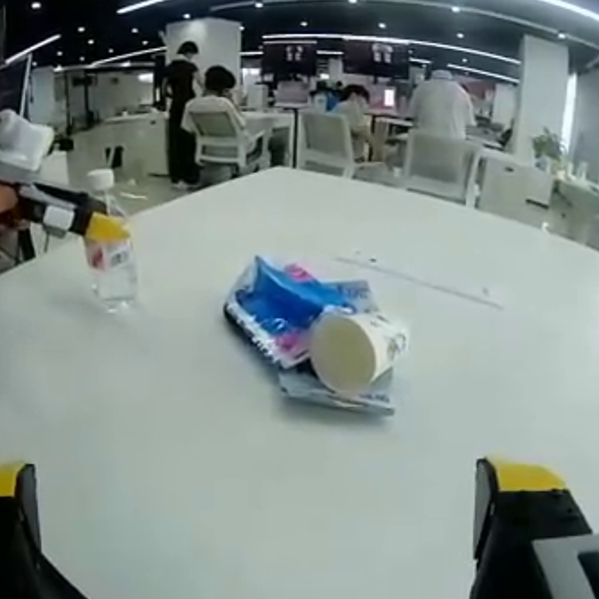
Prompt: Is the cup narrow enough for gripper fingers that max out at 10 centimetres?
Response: yes

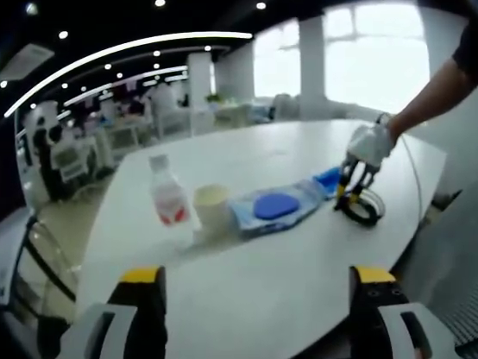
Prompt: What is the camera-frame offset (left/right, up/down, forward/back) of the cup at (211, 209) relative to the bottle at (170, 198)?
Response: right 5.8 centimetres, down 1.8 centimetres, forward 4.0 centimetres

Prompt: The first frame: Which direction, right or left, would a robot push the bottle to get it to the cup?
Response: right

